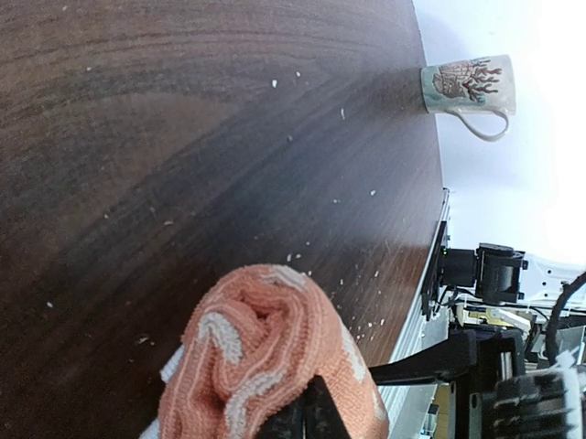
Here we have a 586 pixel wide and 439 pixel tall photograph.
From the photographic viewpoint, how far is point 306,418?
7.0cm

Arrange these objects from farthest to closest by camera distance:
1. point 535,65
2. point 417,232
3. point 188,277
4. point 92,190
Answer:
point 535,65
point 417,232
point 188,277
point 92,190

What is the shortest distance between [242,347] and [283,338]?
0.011m

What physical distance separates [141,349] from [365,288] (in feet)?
0.561

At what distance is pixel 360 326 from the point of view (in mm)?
217

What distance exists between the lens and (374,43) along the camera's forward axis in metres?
0.231

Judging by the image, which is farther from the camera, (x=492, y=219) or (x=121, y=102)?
(x=492, y=219)

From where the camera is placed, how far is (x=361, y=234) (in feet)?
0.683

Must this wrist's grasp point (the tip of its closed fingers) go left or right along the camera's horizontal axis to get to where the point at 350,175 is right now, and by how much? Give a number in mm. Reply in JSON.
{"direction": "right", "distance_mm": 30}

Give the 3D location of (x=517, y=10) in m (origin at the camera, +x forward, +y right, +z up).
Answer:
(0.356, 0.384, 0.386)

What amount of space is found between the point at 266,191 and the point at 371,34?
0.648 feet

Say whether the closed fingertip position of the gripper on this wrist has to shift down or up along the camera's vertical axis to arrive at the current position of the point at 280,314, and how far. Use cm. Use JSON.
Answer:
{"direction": "up", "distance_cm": 3.0}

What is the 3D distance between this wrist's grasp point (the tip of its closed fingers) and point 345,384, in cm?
1.4

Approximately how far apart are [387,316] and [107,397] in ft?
0.819

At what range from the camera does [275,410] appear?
68 mm

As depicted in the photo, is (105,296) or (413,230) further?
(413,230)

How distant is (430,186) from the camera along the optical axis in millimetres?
430

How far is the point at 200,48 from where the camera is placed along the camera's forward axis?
90 mm

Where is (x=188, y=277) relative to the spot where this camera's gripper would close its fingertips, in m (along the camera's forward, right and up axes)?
(0.000, -0.037, 0.037)

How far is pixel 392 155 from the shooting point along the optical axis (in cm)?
26.6

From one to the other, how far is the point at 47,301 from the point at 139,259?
0.029 metres

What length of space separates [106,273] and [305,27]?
5.93 inches

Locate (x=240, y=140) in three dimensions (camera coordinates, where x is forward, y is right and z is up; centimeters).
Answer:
(11.0, -2.2, 3.3)

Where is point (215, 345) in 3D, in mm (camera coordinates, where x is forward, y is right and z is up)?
(76, -23, -31)

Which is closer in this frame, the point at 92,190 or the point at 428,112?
the point at 92,190

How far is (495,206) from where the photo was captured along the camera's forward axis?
0.574 m

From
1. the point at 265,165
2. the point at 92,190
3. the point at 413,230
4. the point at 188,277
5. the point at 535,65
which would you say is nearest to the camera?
the point at 92,190
